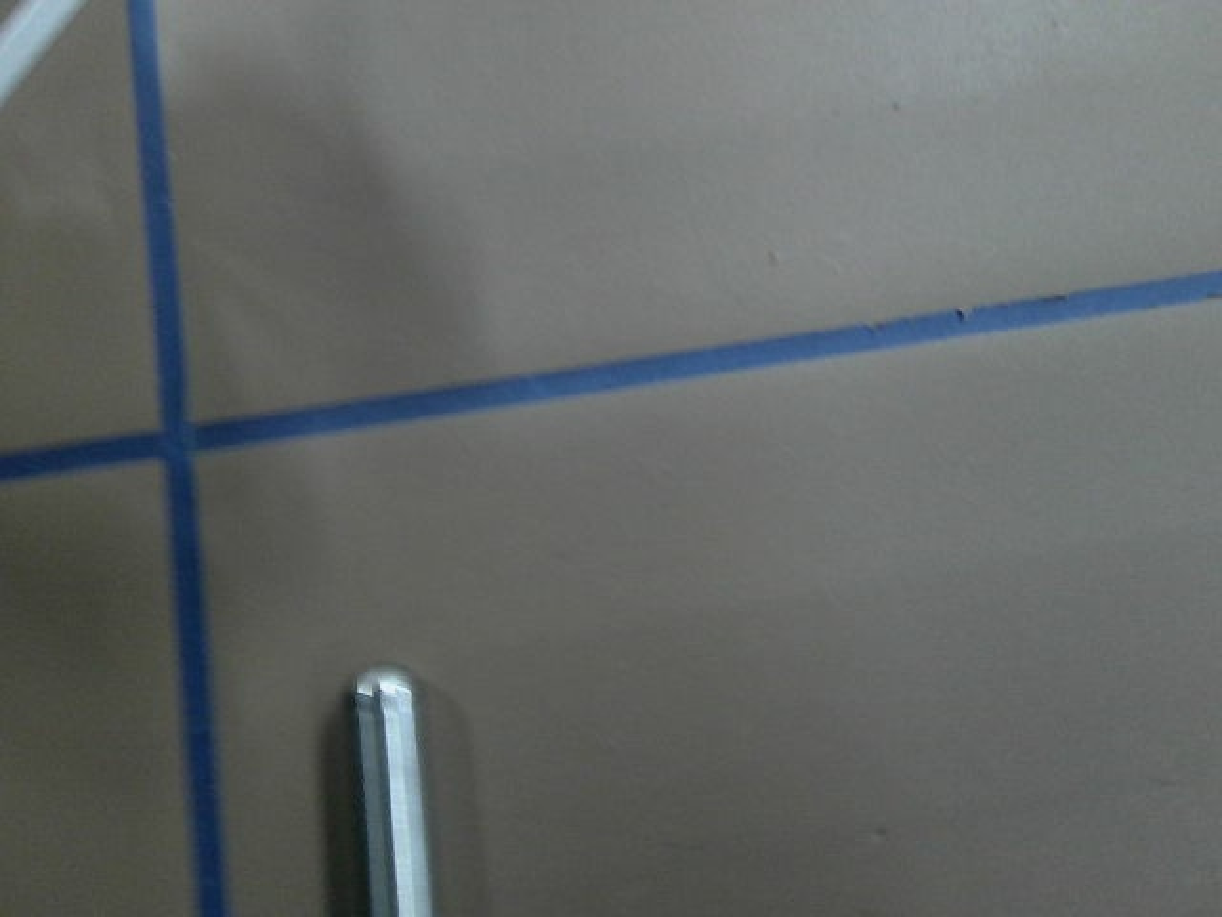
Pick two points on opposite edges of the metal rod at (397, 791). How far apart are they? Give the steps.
Physical size ≈ 1.7 cm
Edge pixels: (363, 794), (422, 790)
Apparent size = √((422 − 363)² + (794 − 790)²) = 59 px
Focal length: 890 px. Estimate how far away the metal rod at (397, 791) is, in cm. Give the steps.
Depth = focal length × physical size / apparent size = 890 × 1.7 / 59 = 25.6 cm
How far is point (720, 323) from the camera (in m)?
0.30
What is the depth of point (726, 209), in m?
0.31
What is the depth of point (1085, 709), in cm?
28.6
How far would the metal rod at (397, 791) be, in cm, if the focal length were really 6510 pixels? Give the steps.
Depth = focal length × physical size / apparent size = 6510 × 1.7 / 59 = 187.6 cm
